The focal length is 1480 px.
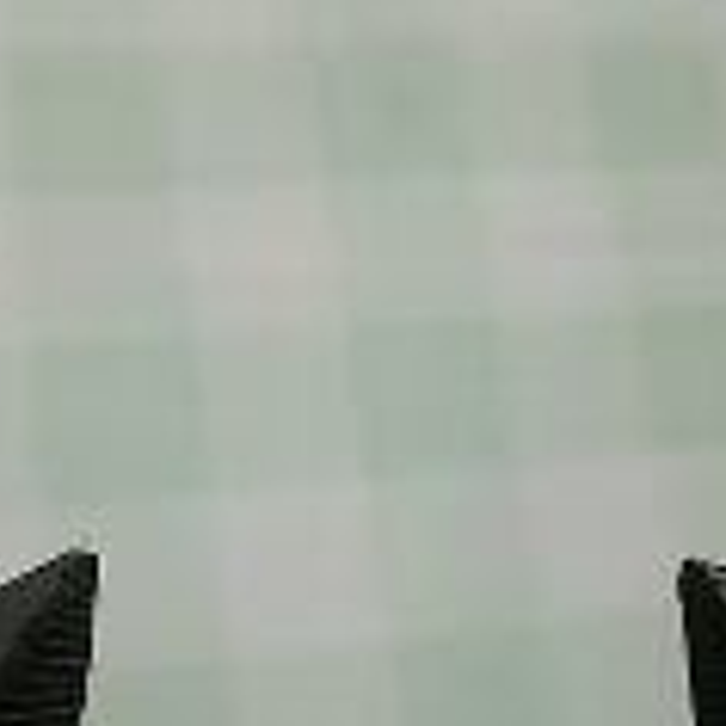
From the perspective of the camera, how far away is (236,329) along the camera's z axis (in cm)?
37.1

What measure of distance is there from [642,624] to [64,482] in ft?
0.483

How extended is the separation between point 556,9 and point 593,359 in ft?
0.331

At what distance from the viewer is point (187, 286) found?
1.219ft

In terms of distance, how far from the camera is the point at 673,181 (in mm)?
405

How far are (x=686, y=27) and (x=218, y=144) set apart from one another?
13.9 centimetres

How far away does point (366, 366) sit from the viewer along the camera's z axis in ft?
1.231

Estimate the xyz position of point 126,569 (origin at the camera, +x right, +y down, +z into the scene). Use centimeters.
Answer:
(-5.6, 4.9, 35.1)

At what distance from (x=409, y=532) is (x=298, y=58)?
5.06 inches

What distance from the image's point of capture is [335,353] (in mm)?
375

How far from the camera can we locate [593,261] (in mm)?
395

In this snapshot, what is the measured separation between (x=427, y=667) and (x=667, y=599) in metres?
0.065

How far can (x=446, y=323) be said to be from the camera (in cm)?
38.2

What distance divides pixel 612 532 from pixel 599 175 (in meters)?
0.098

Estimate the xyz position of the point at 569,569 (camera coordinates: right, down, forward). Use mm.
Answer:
(52, 52, 371)

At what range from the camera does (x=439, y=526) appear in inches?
14.47

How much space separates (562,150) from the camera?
401 millimetres

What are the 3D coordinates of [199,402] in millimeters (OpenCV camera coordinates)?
(-40, 10, 365)
